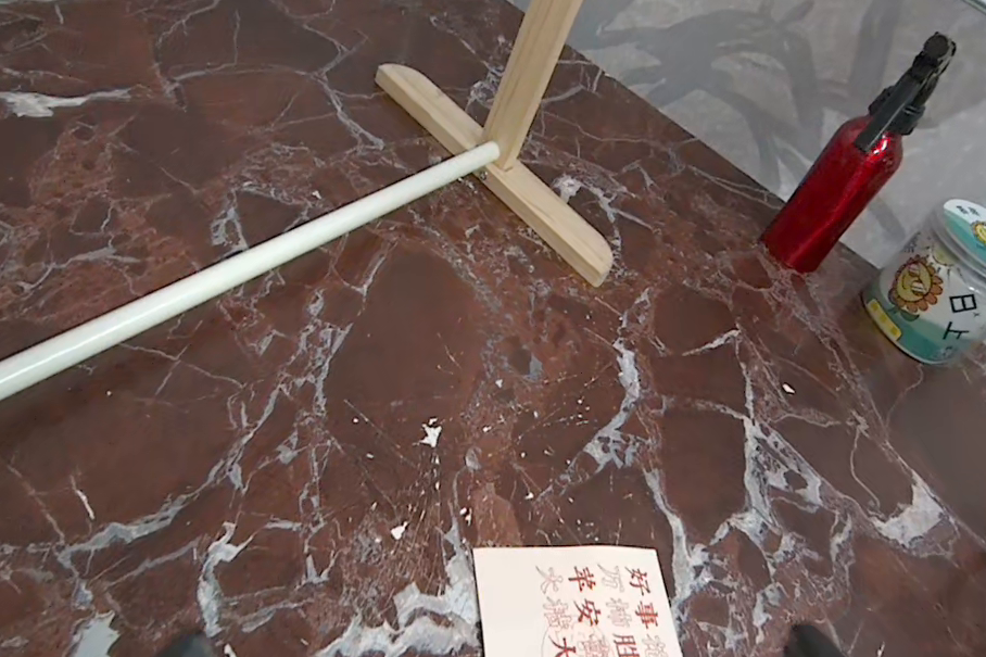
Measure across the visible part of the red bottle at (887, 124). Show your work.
Real size ≈ 18.7 cm
Edge pixels: (777, 259), (953, 44)
Size in pixels = √((953 − 777)² + (259 − 44)²) = 278 px
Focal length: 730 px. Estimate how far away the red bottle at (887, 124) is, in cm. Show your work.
Distance from the camera = focal length × real size / size in pixels = 730 × 18.7 / 278 = 49.1 cm
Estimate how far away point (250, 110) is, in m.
0.482
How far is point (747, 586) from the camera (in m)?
0.362
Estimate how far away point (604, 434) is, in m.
0.396
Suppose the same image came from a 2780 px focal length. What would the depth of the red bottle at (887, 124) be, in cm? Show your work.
Distance from the camera = focal length × real size / size in pixels = 2780 × 18.7 / 278 = 187.0 cm
